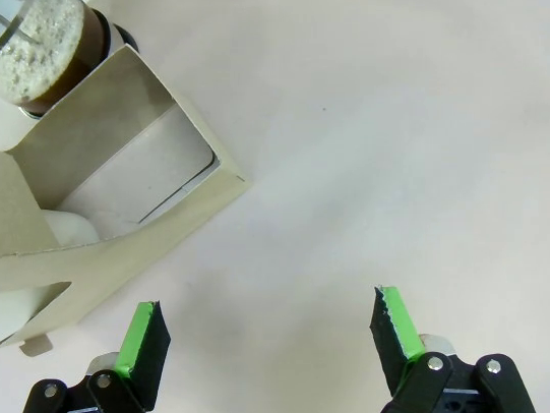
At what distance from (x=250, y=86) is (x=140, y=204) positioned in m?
0.114

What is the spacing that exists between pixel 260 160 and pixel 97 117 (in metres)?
0.109

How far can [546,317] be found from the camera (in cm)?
21.5

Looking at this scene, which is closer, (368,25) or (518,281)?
(518,281)

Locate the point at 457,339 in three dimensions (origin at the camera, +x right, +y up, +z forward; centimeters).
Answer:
(12.7, -9.1, 22.2)

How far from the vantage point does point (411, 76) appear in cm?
23.8

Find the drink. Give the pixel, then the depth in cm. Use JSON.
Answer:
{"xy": [90, 43], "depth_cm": 20.1}

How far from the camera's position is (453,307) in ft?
0.735

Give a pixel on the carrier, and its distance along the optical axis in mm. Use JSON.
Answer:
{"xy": [90, 100], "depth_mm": 179}

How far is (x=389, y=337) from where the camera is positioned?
0.114m

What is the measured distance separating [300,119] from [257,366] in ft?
0.558

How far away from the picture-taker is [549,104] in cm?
22.5

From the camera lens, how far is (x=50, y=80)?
0.601 ft

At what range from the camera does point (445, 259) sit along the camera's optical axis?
227mm

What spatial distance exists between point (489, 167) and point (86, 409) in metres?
0.263

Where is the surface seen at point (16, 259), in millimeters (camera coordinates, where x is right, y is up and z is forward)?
(-94, -20, 111)

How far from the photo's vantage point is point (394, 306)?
12.0 centimetres

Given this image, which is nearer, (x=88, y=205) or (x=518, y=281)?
(x=518, y=281)

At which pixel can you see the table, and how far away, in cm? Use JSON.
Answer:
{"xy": [394, 110], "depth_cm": 23.8}
